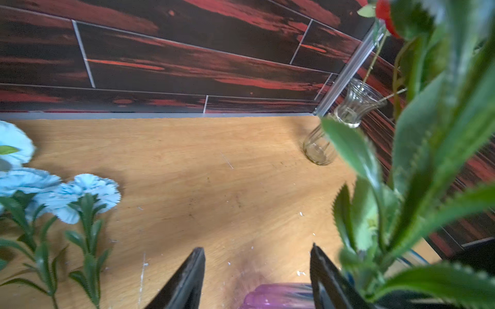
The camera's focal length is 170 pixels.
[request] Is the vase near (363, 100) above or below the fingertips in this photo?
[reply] above
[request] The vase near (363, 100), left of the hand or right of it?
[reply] right
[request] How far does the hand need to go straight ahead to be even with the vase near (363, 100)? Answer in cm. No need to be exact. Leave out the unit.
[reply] 35
